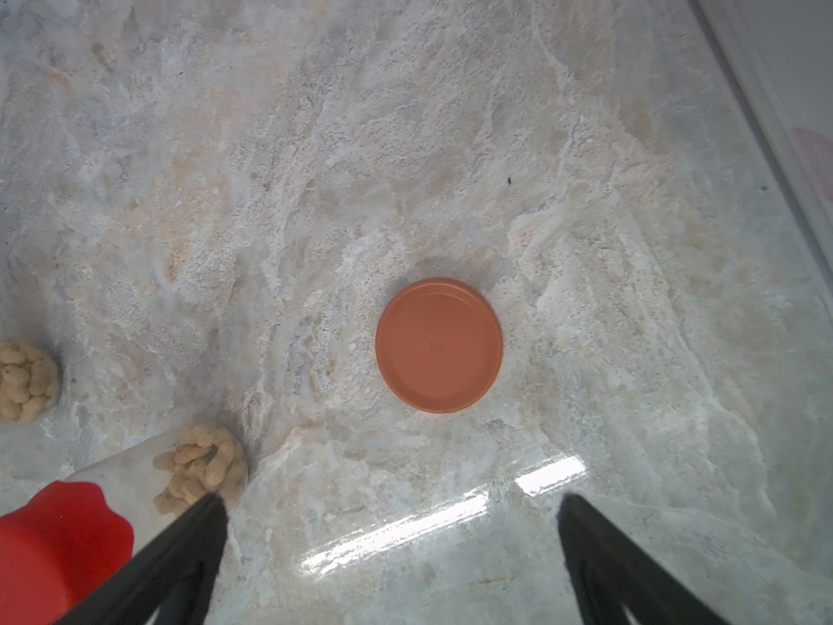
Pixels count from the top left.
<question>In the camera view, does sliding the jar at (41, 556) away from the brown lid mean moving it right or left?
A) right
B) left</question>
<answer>B</answer>
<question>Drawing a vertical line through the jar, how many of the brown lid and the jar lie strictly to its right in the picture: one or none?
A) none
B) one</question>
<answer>B</answer>
